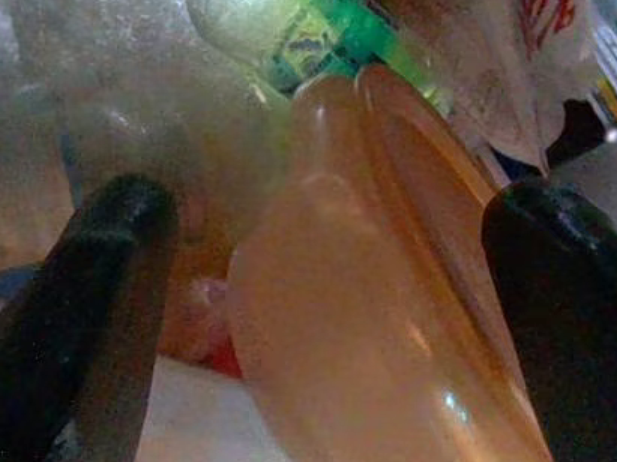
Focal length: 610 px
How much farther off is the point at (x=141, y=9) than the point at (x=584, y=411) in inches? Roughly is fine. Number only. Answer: 6
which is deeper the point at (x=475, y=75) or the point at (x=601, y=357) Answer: point at (x=475, y=75)
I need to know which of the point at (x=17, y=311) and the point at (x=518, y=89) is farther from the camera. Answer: point at (x=518, y=89)
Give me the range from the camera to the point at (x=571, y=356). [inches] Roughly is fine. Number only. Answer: 3
